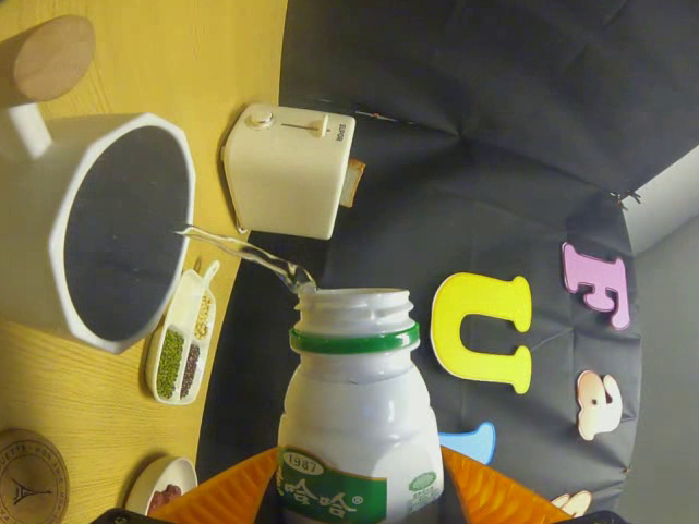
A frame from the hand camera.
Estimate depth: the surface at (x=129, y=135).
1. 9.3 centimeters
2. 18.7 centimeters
1. 9.3 centimeters

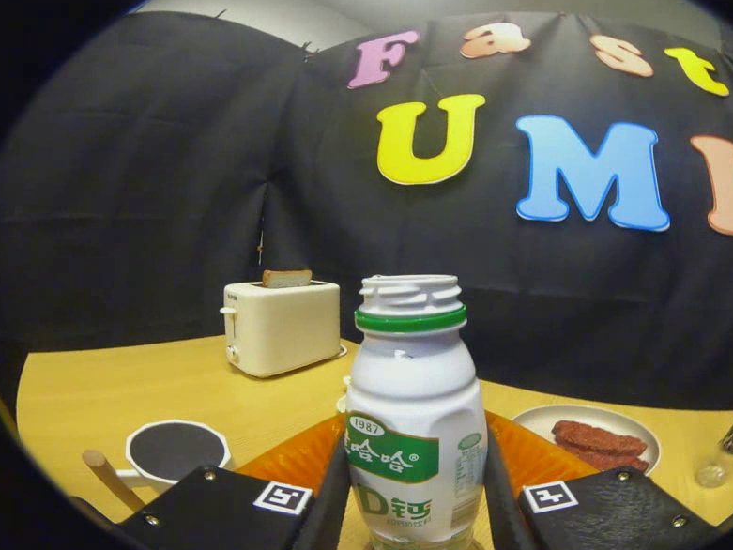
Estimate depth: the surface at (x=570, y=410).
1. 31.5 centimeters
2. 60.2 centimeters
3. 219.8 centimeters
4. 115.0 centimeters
1. 31.5 centimeters

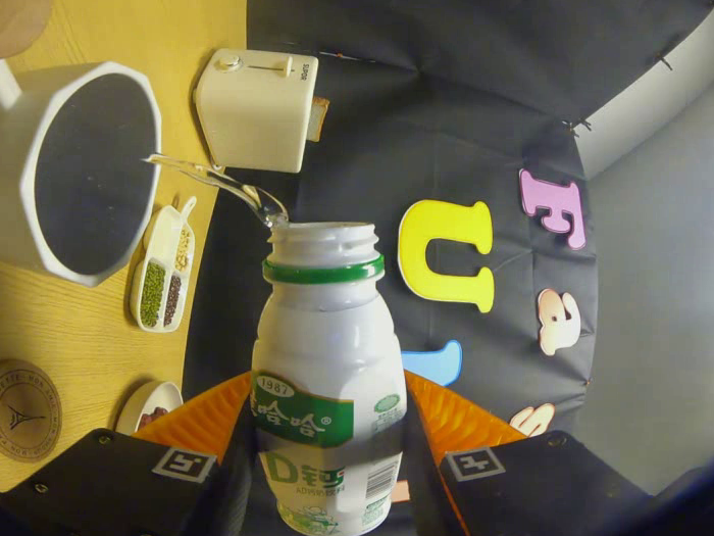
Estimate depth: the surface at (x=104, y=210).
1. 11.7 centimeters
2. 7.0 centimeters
1. 11.7 centimeters

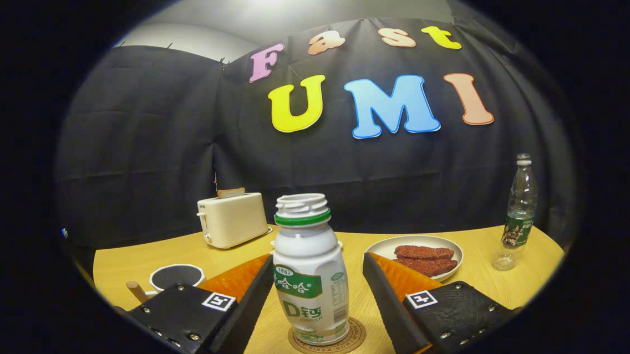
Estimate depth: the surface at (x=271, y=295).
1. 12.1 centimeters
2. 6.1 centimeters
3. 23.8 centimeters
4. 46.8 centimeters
3. 23.8 centimeters

